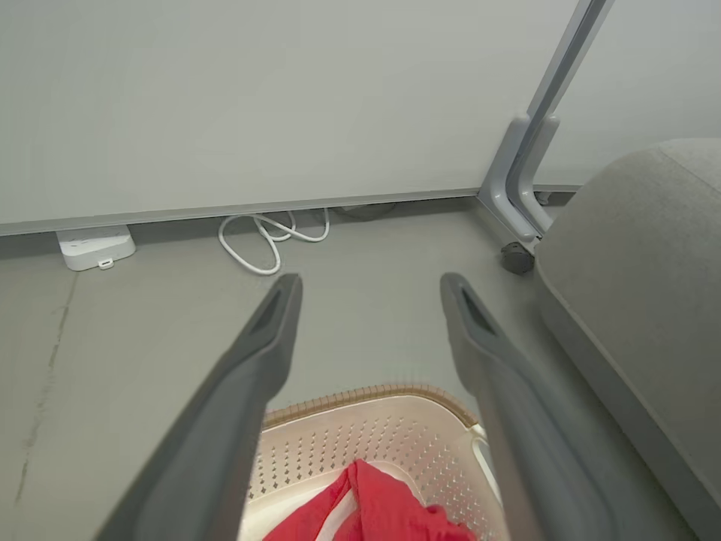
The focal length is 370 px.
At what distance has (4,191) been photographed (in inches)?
18.30

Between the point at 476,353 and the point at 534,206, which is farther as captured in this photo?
the point at 534,206

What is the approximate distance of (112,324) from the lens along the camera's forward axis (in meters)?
0.510

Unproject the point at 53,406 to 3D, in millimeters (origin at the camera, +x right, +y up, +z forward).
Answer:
(-350, -155, 429)

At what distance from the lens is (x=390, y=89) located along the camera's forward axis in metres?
0.526

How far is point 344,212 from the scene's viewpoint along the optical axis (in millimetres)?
748

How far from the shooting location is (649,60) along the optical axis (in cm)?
62.8

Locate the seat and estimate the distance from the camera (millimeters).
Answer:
(713, 301), 326 millimeters

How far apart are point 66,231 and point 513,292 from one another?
73.8 centimetres

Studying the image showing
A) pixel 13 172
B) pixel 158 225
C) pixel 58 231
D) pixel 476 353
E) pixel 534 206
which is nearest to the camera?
pixel 476 353

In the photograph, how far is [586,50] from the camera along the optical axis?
57.7 cm

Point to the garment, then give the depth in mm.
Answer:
(371, 506), 339 mm

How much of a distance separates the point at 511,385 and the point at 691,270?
41.6 centimetres

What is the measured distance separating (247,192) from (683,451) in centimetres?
64.7

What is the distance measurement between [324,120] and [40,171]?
14.51 inches

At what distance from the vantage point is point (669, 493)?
15.84 inches

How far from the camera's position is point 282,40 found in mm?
437

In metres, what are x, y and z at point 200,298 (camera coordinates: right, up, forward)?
(-0.236, -0.042, 0.559)
